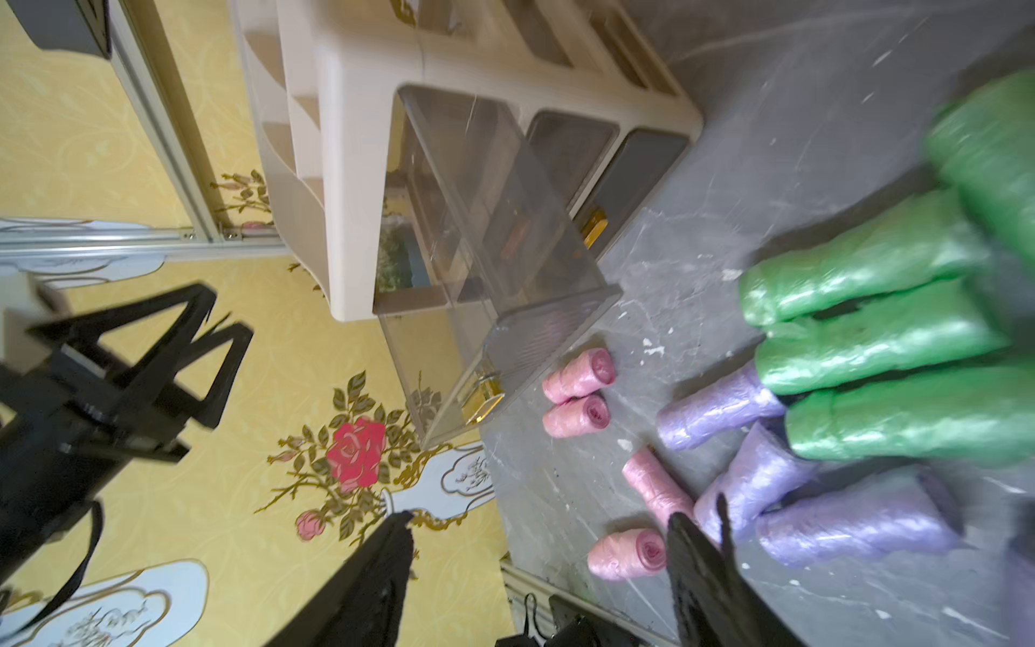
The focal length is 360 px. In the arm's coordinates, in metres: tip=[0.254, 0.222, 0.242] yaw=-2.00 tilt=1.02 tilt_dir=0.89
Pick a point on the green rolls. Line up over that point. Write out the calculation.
Green rolls: pixel (874, 341)
Going straight down, the gripper lands at: (843, 372)
Offset right in the picture ≈ 0.010 m
Offset up in the picture ≈ 0.020 m
Picture right, in the arm's axes = (cos(yaw), sin(yaw)) = (cos(-2.00), sin(-2.00)) = (-0.416, -0.909)
Picture up, in the arm's axes = (-sin(yaw), cos(yaw)) = (0.909, -0.416)
Move = offset right × picture right + offset up × picture up = 0.010 × (-0.416, -0.909) + 0.020 × (0.909, -0.416) = (0.014, -0.017) m
New position = tip + move = (0.254, 0.222) + (0.014, -0.017) = (0.268, 0.205) m
Length of the move = √(0.014² + (-0.017)²) = 0.022 m
Lined up already (within 0.02 m)? 0.022 ≥ 0.02, so no
